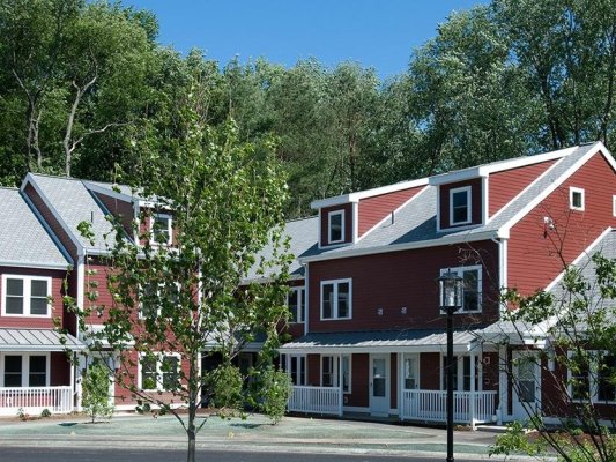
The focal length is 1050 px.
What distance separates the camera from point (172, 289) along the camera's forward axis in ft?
40.3

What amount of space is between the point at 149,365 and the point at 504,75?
1825 inches

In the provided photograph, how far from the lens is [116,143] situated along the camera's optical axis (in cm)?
6441

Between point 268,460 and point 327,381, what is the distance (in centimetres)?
1753

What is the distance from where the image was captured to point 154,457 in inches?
1002

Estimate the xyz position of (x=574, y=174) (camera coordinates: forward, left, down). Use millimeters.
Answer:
(37786, -9617, -2019)

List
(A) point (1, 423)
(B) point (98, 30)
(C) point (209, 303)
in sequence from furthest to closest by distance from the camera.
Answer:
(B) point (98, 30) > (A) point (1, 423) > (C) point (209, 303)

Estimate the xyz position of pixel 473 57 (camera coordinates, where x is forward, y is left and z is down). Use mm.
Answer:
(60755, -9570, -10071)

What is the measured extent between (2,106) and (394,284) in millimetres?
30350

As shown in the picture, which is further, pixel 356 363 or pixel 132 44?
pixel 132 44

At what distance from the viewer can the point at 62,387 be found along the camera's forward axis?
40.7m

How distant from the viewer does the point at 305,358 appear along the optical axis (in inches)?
1724

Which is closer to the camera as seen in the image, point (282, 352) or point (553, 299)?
point (553, 299)

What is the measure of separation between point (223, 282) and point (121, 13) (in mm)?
59811

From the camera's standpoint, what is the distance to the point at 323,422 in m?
37.1

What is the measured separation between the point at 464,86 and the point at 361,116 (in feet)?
44.7

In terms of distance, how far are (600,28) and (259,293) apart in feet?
149

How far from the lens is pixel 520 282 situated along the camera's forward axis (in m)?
35.7

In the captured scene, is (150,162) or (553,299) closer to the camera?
(553,299)

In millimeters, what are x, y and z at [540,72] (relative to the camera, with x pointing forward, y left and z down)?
(56591, -12531, -8572)

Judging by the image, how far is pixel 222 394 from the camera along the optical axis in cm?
1257

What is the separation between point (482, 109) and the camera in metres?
55.5

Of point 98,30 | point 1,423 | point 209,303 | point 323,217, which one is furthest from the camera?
point 98,30
